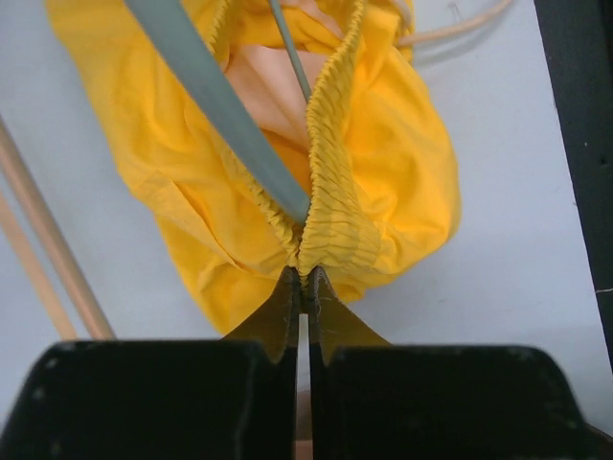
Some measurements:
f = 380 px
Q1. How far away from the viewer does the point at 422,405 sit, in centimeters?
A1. 3.1 cm

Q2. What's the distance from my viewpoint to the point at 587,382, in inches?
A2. 10.4 in

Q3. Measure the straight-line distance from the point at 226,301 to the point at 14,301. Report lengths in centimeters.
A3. 32.0 cm

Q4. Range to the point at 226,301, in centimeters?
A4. 26.9 cm

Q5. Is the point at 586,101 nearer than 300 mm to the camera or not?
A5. yes

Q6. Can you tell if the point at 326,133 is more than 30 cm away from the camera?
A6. no

